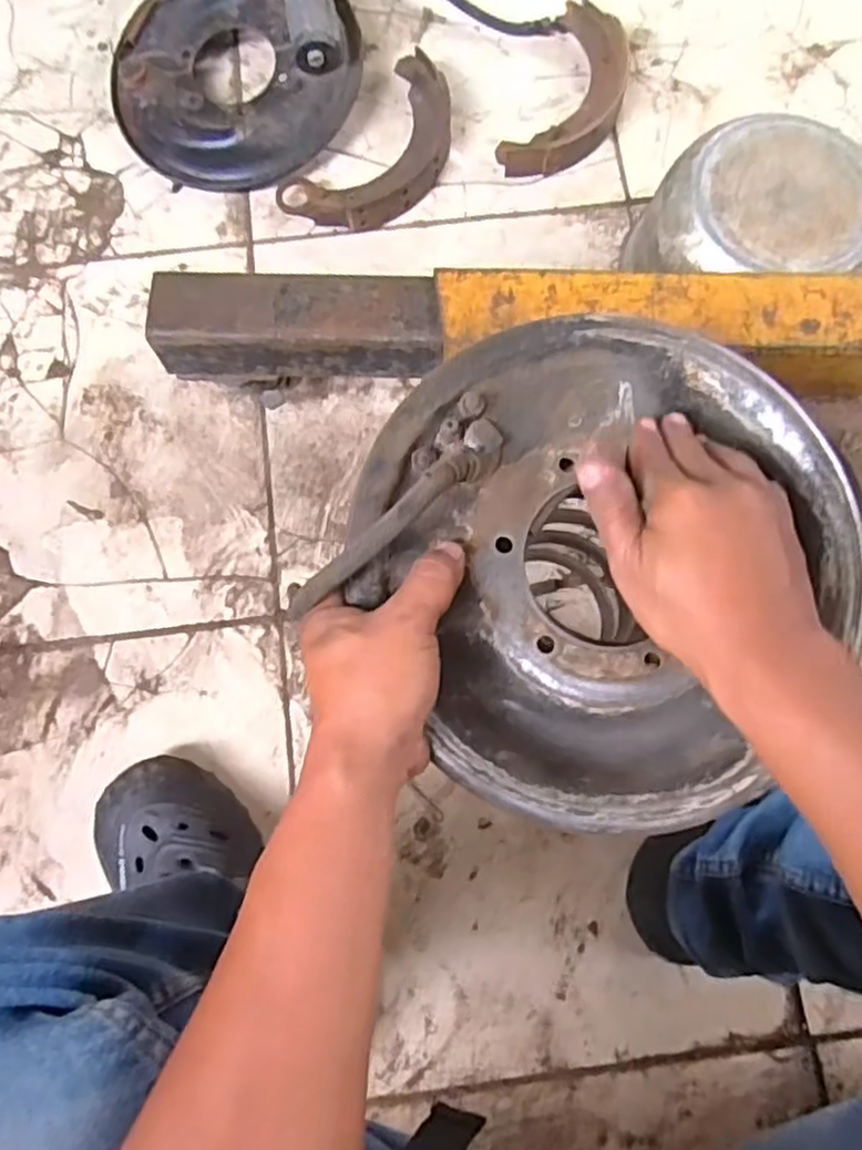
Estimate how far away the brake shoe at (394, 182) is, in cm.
80.5
